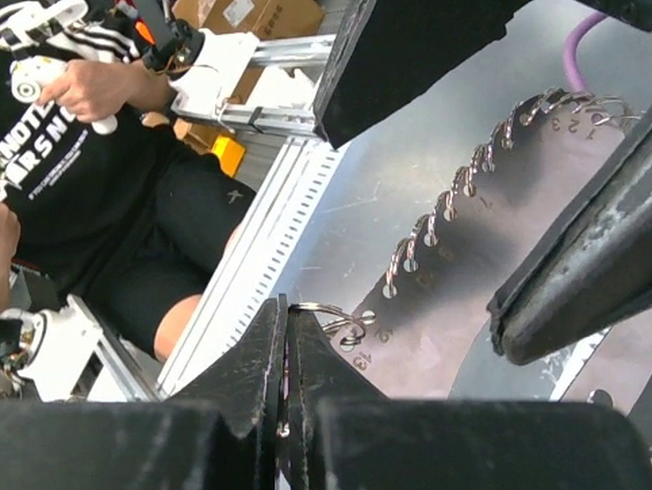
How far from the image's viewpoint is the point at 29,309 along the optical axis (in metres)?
0.855

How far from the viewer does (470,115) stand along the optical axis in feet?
1.753

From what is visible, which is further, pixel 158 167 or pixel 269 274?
pixel 158 167

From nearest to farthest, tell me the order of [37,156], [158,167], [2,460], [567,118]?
[2,460] < [567,118] < [37,156] < [158,167]

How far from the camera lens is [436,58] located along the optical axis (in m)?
0.150

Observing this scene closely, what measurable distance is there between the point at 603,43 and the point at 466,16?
0.396 metres

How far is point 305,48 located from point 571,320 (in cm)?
72.9

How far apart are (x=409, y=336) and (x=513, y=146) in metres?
0.068

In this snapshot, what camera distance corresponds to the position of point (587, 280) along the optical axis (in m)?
0.085

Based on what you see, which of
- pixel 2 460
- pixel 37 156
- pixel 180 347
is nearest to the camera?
pixel 2 460

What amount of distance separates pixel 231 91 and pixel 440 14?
2.455 ft

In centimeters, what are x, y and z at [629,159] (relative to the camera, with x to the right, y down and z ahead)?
(4.5, -1.3, 8.0)

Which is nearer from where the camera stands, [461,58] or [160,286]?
[461,58]

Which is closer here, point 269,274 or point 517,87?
point 517,87

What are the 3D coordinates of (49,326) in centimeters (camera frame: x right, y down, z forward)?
(-44.0, 13.0, 81.5)

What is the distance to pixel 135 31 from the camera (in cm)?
92.6

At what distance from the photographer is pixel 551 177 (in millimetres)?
165

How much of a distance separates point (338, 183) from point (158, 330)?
1.320 feet

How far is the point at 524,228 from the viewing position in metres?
0.163

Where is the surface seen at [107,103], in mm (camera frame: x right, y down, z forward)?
(-345, -223, 816)

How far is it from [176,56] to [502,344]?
0.862 m

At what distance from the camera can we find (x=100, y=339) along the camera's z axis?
0.810 m

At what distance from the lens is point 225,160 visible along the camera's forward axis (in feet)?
7.933
